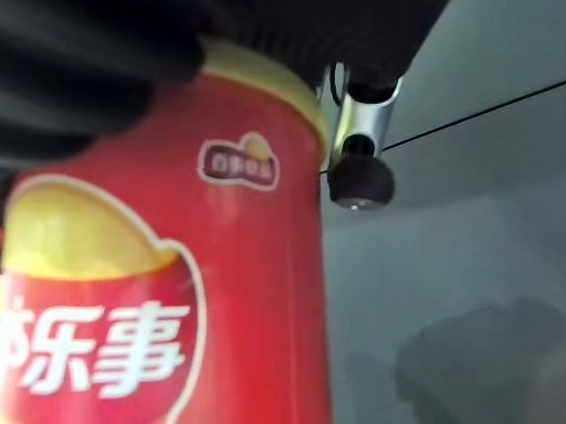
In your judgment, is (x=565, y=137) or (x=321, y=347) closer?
(x=321, y=347)

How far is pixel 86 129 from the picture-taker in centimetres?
5.3

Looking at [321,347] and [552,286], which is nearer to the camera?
[321,347]

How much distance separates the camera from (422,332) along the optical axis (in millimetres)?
191

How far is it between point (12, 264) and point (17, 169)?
0.017 meters

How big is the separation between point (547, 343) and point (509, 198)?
6.3 cm

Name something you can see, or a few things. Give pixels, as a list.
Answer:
- red can (156, 343)

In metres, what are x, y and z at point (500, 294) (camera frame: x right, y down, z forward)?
(0.098, 0.038, 0.162)

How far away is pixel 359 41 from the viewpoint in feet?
0.227

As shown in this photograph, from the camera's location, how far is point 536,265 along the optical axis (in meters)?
0.151

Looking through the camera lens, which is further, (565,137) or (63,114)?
(565,137)

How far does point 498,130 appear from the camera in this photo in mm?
160

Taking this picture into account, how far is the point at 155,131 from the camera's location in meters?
0.058

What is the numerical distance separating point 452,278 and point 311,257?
0.434ft

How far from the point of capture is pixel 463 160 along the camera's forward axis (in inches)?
6.74

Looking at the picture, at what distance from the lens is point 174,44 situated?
53 millimetres

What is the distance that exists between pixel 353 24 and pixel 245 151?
0.095 ft

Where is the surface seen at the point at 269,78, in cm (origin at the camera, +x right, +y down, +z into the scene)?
(-0.3, -2.5, 6.7)
